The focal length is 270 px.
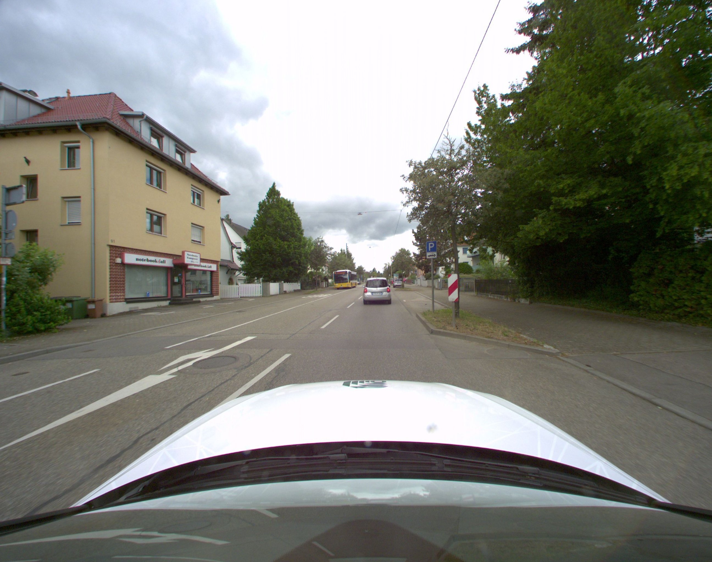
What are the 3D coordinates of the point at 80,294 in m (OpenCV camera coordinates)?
(-13.96, 0.73, 13.28)

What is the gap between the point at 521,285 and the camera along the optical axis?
12.8 m

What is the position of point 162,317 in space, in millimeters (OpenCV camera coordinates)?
(-8752, 1671, 11721)

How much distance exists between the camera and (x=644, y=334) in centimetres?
579

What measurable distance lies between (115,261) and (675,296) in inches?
841

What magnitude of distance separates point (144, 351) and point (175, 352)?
0.84 metres

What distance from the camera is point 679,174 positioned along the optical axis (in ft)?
15.7

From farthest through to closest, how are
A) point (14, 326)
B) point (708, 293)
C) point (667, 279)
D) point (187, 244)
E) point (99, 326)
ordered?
point (187, 244)
point (99, 326)
point (14, 326)
point (667, 279)
point (708, 293)

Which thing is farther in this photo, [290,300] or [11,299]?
[290,300]

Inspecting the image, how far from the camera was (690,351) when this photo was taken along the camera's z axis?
4672 mm

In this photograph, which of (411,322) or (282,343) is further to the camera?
(411,322)

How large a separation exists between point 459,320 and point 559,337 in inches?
99.9

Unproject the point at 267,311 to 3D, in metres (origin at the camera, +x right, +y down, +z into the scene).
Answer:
(-4.77, 1.62, 13.64)

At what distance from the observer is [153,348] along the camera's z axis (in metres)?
6.38

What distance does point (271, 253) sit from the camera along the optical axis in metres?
32.7

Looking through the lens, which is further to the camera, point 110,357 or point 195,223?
point 195,223

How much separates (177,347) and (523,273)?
13831 millimetres

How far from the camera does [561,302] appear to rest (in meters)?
10.5

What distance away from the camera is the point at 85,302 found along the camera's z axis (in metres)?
12.8

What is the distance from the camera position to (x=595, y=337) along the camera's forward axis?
589cm

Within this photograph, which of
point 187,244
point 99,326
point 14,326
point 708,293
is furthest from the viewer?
point 187,244

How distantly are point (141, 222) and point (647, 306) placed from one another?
22.0 meters

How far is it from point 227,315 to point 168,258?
7403mm
